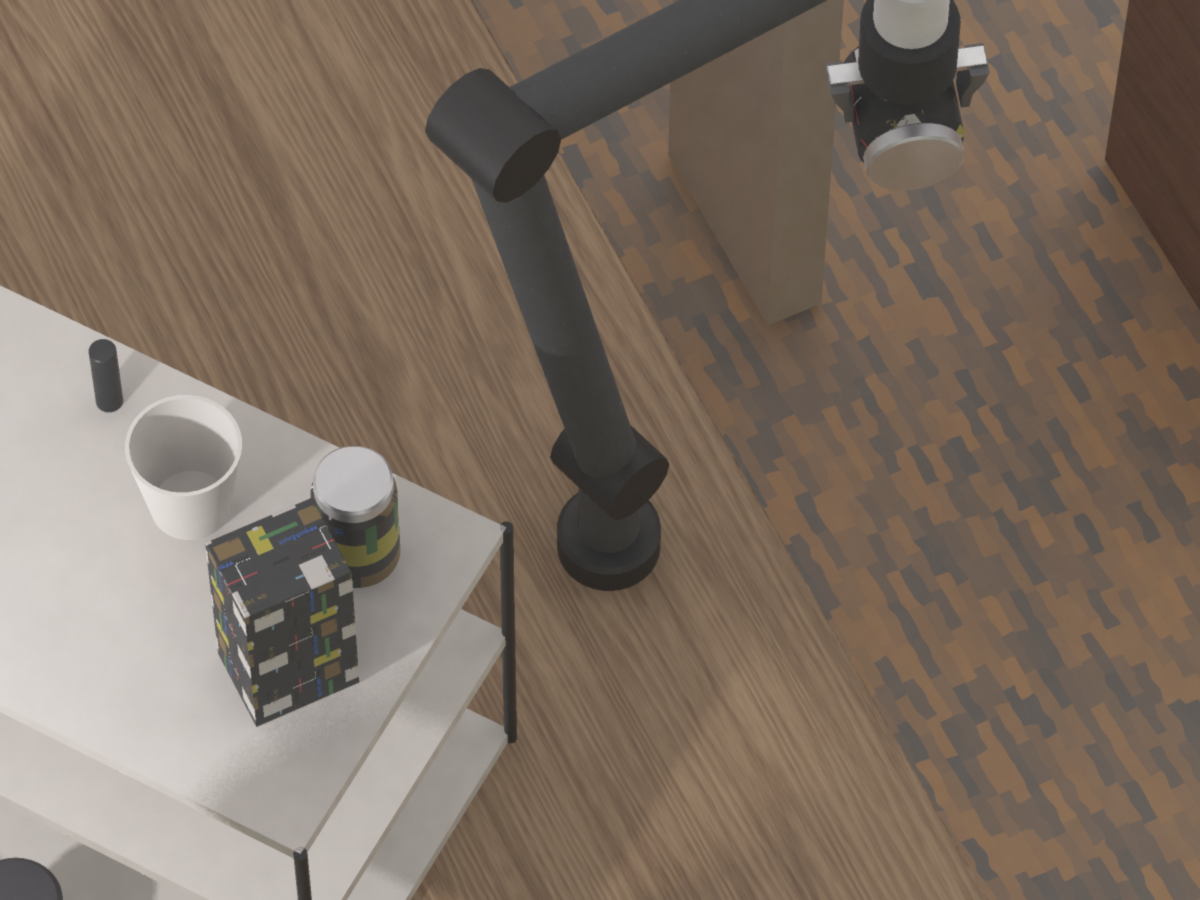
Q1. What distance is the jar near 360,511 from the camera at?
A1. The camera is 395 cm from the jar near 360,511.

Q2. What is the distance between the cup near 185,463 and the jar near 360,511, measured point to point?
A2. I get 19 cm.

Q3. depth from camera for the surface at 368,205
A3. Maybe 461 cm.

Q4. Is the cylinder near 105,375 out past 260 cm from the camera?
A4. yes

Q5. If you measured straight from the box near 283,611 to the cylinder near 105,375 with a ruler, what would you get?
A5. Estimated: 30 cm.

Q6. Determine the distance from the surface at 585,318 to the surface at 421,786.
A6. Estimated: 47 cm.

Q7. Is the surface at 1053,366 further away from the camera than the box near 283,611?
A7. yes

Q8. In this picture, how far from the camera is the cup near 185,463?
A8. Around 408 cm.

